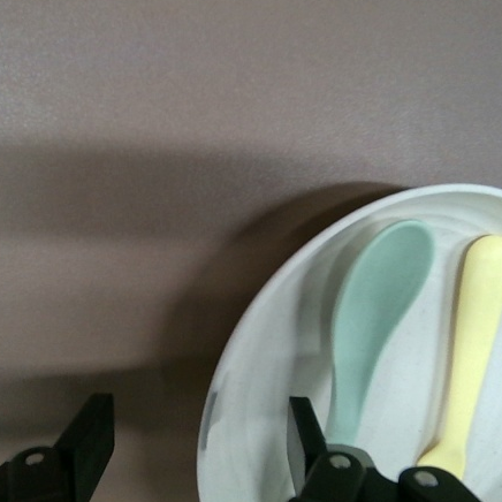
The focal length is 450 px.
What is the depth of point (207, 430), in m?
0.163
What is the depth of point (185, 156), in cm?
16.0
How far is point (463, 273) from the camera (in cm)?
19.8
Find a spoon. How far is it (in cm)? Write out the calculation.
Location: (387, 276)
Edges: (331, 398), (411, 220)
Size in the image = √((411 − 331)² + (398 − 220)²) = 195 px
Real size ≈ 7.6 cm
Distance = focal length × real size ÷ size in the image = 450 × 7.6 ÷ 195 = 17.5 cm
